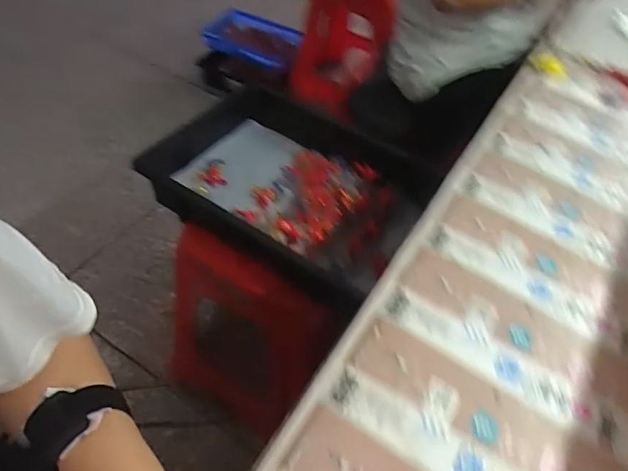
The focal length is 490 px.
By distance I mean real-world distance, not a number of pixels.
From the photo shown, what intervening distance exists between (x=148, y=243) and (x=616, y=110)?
109.9cm

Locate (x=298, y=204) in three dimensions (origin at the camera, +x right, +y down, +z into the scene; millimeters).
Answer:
(-27, -52, 823)

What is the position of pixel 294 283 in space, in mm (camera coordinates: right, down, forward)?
(-29, 70, 711)

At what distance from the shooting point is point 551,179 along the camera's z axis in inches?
22.97

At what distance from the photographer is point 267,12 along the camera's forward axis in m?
2.527

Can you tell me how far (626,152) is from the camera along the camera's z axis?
627mm

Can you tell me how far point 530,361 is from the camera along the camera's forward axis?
1.374 ft

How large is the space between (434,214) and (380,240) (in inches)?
9.57

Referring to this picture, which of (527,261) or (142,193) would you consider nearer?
(527,261)

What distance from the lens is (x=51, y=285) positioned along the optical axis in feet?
0.895

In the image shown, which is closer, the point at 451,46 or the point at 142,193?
the point at 451,46

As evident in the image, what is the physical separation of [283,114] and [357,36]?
0.931 m

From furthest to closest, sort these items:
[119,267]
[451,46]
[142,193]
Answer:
1. [142,193]
2. [119,267]
3. [451,46]

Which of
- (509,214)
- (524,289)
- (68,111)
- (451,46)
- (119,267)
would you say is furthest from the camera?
(68,111)

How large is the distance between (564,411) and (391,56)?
0.784m

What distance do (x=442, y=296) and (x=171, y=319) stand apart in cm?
89.9

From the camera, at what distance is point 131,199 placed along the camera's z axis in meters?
1.451

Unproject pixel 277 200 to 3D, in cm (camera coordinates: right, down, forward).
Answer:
(-6.4, -6.0, 83.5)

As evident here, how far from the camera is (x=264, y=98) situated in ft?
3.127

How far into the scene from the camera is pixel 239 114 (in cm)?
93.7

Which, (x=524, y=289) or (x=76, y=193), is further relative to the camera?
(x=76, y=193)

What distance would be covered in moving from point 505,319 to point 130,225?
1225 mm

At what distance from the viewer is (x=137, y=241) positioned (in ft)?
4.469
